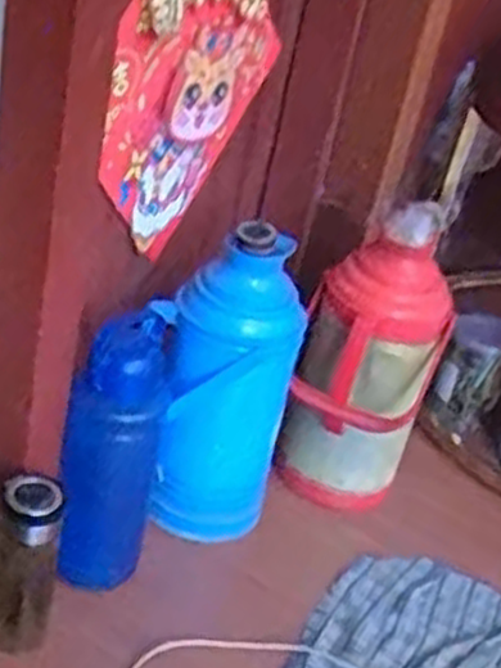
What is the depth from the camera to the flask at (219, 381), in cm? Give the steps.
Edges: (237, 225), (235, 540)
Real size across the view ≈ 34.9 cm
Apparent size = sqrt((237 - 235)^2 + (540 - 225)^2) = 315 px
Focal length ≈ 990 px
Distance = focal length * real size / apparent size = 990 * 34.9 / 315 = 109.7 cm
